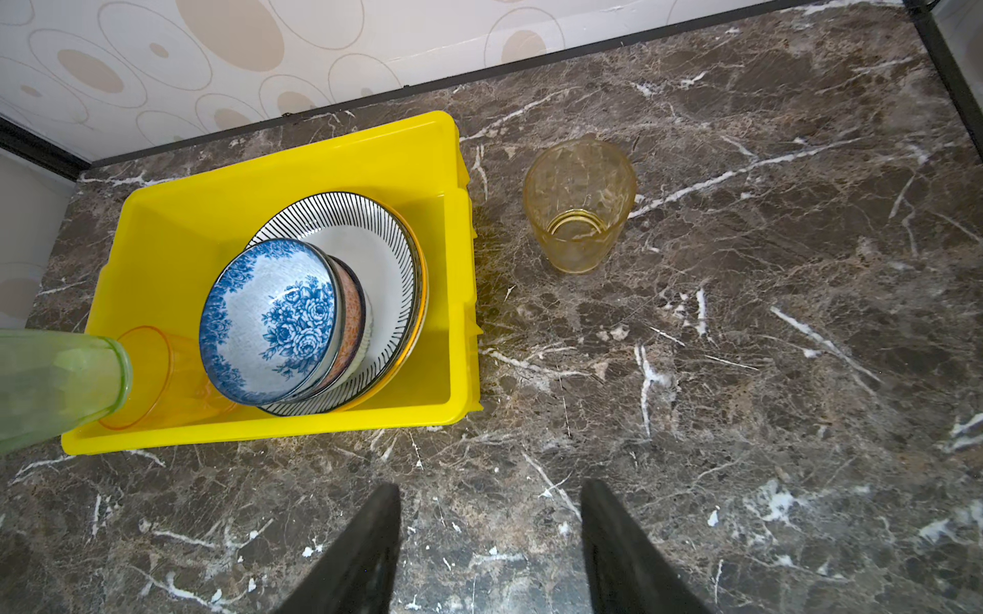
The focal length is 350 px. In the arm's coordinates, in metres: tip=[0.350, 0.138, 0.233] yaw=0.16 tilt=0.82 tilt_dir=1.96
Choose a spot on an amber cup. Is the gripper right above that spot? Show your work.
Amber cup: at (580, 207)
Spot straight below the gripper: (548, 449)
Offset right in the picture ≈ 0.044 m
Offset up in the picture ≈ 0.211 m
Picture right, in the arm's axes = (cos(yaw), sin(yaw)) = (cos(0.16), sin(0.16)) = (0.987, 0.159)
Picture up, in the arm's axes = (-sin(yaw), cos(yaw)) = (-0.159, 0.987)
Move = offset right · picture right + offset up · picture up = 0.044 · (0.987, 0.159) + 0.211 · (-0.159, 0.987) = (0.010, 0.215) m
New position = tip + move = (0.350, 0.138) + (0.010, 0.215) = (0.360, 0.353) m
Distance to move = √(0.010² + 0.215²) = 0.215 m
Lined up (within 0.02 m)? 0.215 ≥ 0.02, so no
